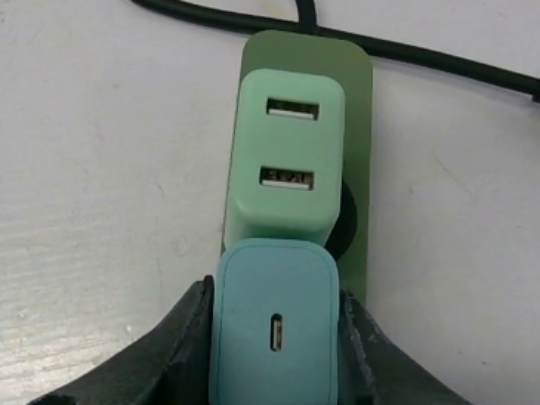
Seen from the camera, the point at (117, 136) lies at a depth of 0.202 meters.
The distance separating the point at (99, 192) and the point at (283, 249) is roughly 0.094 meters.
Of the point at (283, 249) and the point at (404, 220), the shallower in depth is the point at (283, 249).
The depth of the point at (278, 309) is 0.118 meters.
The scene depth at the point at (488, 213) is 0.204 meters.
The point at (99, 192) lies at roughly 0.195 meters from the camera.
In the real scene, the point at (429, 345) and the point at (117, 136) are separated by 0.127 meters, point to point.
The point at (404, 220) and the point at (278, 309) sit about 0.095 meters from each other.
